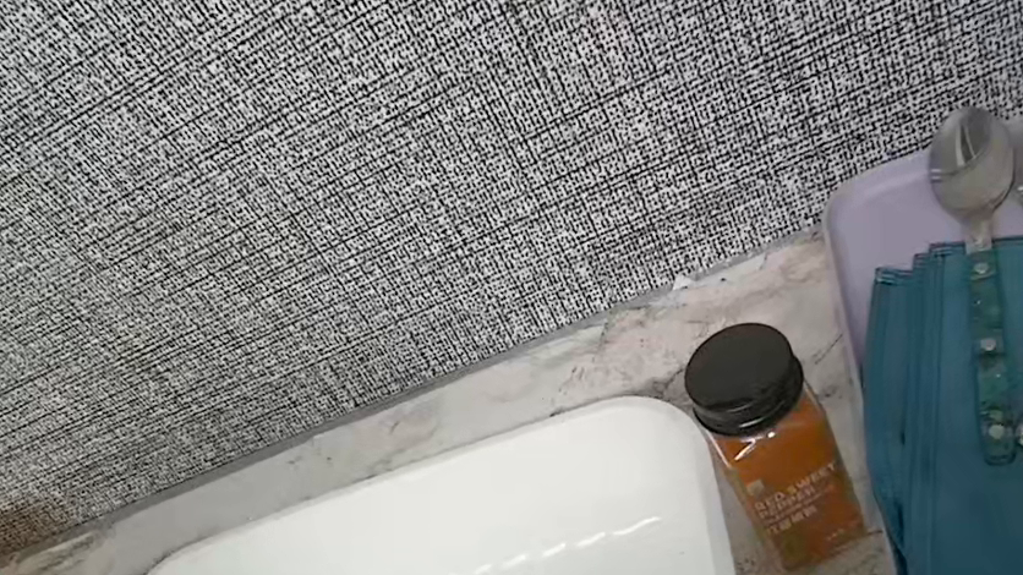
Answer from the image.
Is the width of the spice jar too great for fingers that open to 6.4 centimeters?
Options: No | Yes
No
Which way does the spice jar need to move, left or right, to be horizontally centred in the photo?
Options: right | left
left
